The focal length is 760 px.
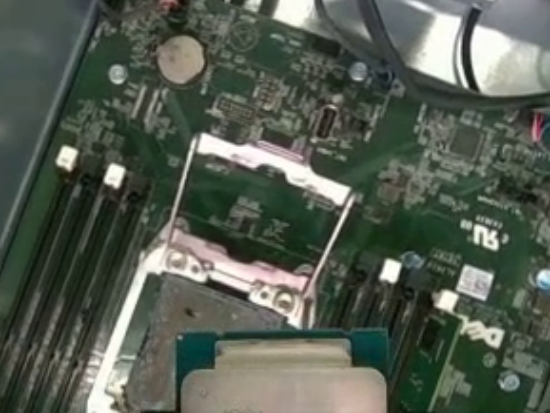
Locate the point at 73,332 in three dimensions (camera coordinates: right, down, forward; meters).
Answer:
(-0.083, 0.051, 0.311)

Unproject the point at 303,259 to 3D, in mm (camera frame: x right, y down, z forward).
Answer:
(11, 21, 315)

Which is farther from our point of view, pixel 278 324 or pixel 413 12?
pixel 413 12

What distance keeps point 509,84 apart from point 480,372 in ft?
0.40

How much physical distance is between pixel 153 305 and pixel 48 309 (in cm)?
4.4

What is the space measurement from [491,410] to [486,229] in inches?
2.88

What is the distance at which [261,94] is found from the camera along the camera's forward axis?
0.31 m

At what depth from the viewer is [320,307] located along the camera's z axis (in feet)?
1.03

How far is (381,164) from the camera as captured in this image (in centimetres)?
31.5

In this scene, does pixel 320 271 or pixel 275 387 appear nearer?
pixel 275 387

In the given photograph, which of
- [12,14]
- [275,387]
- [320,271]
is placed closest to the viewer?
[275,387]

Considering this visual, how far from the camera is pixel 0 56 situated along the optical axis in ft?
0.74

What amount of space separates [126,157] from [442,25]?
148 mm

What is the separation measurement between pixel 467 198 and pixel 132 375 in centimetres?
15.5

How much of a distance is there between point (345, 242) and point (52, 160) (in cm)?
12.6

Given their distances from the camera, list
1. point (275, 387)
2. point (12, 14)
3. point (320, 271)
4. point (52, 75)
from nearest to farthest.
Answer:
point (275, 387)
point (12, 14)
point (52, 75)
point (320, 271)

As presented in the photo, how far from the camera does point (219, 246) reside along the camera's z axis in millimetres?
306

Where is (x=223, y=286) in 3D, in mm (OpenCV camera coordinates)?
(-21, 32, 310)

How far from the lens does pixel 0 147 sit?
26.4 cm

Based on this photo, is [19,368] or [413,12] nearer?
[19,368]

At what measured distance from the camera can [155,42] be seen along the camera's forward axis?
12.16 inches

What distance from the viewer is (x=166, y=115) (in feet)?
1.03

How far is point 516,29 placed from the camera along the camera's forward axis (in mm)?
330
